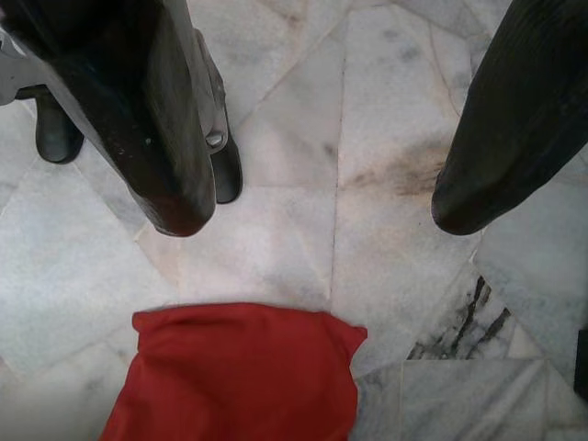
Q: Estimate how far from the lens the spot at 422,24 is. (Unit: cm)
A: 63.9 cm.
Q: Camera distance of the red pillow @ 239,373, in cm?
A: 51.1 cm.
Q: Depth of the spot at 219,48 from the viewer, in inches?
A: 23.7 in.
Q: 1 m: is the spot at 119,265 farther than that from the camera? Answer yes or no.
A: No.
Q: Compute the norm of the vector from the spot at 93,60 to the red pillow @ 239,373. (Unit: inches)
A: 20.1 in.
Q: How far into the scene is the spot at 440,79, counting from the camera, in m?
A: 0.647 m.
